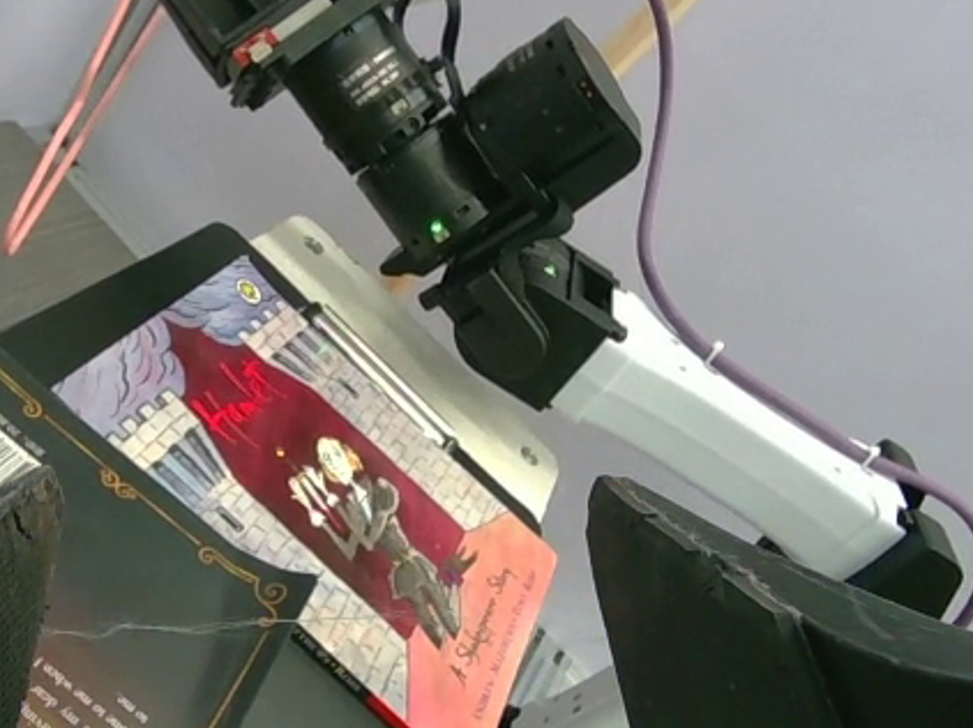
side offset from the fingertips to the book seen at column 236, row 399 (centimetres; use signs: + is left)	4
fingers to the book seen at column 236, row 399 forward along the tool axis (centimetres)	13
